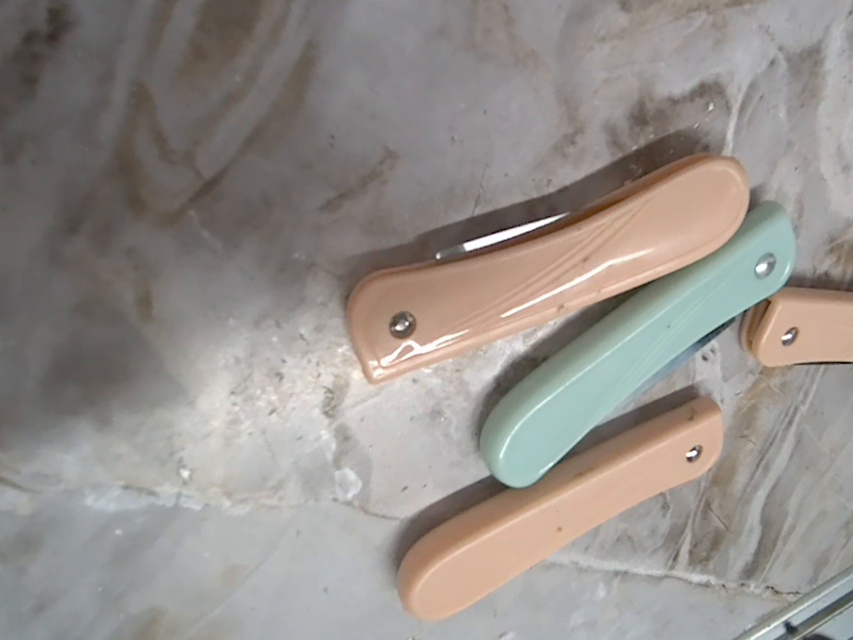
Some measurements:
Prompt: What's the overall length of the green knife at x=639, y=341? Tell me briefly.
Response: Taking its longest dimension, the green knife at x=639, y=341 measures about 9.6cm.

